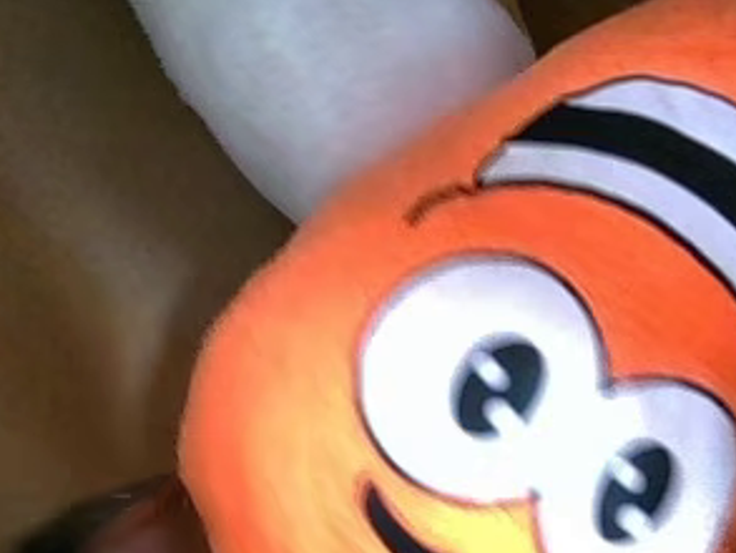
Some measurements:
Question: Check which of the orange carrot toy at pixel x=543, y=448 and the white egg toy at pixel x=292, y=21 is farther from the camera.
(A) the orange carrot toy
(B) the white egg toy
Answer: B

Question: Distance of the surface at x=84, y=325 from camera < 9.3 cm?
(A) No
(B) Yes
Answer: A

Question: the depth at the surface at x=606, y=257?
(A) 57.9 cm
(B) 16.5 cm
(C) 30.9 cm
(D) 8.8 cm
Answer: D

Question: Please report the distance between the lens and the surface at x=518, y=101.
(A) 10.1 cm
(B) 19.4 cm
(C) 5.2 cm
(D) 37.4 cm
Answer: A

Question: The surface at x=684, y=187 is how far from the camera?
(A) 14.6 cm
(B) 9.7 cm
(C) 4.3 cm
(D) 6.5 cm
Answer: B

Question: What's the camera's distance to the surface at x=300, y=448?
(A) 8.7 cm
(B) 2.7 cm
(C) 3.9 cm
(D) 5.8 cm
Answer: A

Question: I'm checking: the surface at x=644, y=436 further than 4 cm from the camera?
(A) Yes
(B) No
Answer: A

Question: how far away is the surface at x=486, y=315 from the camera in this shot
(A) 62.7 cm
(B) 32.2 cm
(C) 16.6 cm
(D) 8.5 cm
Answer: D

